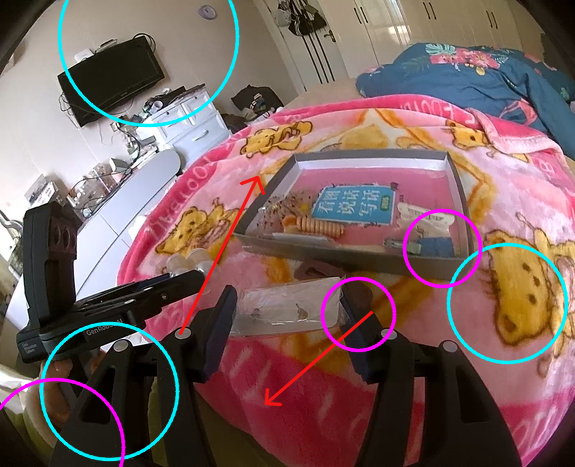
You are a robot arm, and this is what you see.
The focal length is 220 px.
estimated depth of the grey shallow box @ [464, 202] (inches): 8.1
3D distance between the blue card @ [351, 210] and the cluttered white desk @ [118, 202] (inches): 45.6
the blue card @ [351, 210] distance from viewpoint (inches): 12.2
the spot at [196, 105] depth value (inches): 50.8
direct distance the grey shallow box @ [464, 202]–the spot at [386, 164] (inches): 6.9
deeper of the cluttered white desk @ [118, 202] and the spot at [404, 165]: cluttered white desk @ [118, 202]
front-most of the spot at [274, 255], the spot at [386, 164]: spot at [274, 255]
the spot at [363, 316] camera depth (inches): 3.5
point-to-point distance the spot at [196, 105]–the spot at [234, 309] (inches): 65.1
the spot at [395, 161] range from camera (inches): 13.4
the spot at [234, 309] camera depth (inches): 4.4
